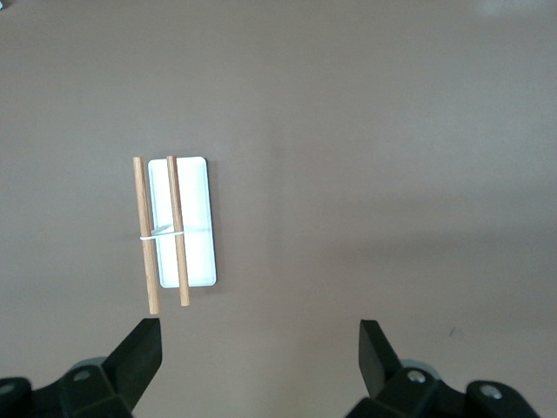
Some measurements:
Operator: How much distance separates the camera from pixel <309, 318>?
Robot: Approximately 0.650 m.
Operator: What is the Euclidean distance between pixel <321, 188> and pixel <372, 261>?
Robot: Approximately 0.169 m.
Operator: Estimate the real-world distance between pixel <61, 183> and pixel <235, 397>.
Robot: Approximately 0.535 m.
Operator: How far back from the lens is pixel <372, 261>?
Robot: Approximately 0.637 m.
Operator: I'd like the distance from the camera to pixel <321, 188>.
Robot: Approximately 0.625 m.
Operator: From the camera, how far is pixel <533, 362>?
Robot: Approximately 0.653 m.
